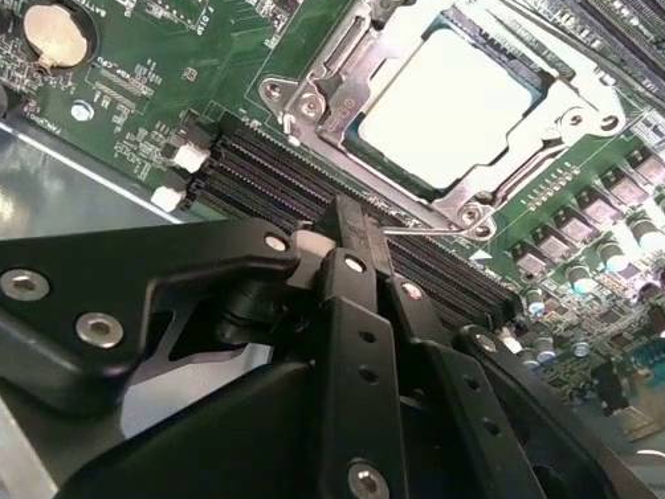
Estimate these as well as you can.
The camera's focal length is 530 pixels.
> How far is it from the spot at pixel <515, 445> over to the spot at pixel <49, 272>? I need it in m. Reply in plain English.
About 0.076 meters.
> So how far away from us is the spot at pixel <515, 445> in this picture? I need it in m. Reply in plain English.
0.084 meters or so.
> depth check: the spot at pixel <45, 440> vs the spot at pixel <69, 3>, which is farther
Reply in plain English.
The farther one is the spot at pixel <69, 3>.
